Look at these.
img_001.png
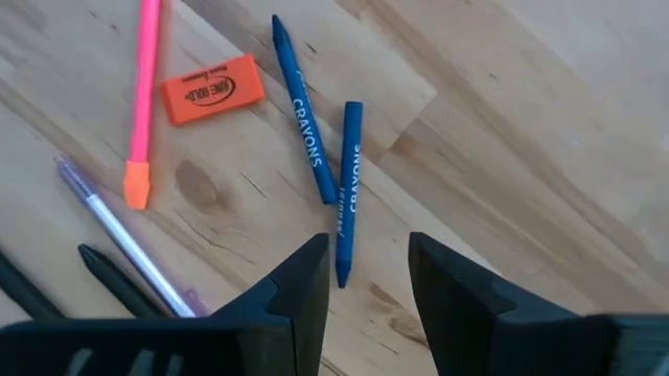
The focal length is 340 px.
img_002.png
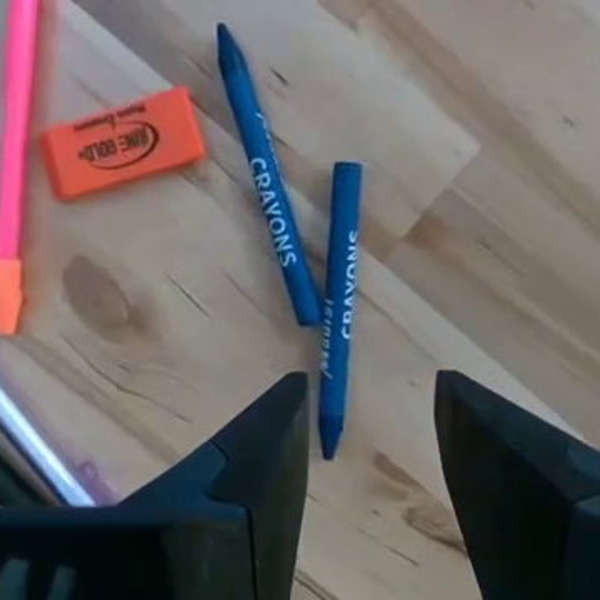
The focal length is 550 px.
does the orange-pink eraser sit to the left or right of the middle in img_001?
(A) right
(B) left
B
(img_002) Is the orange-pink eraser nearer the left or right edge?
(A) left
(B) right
A
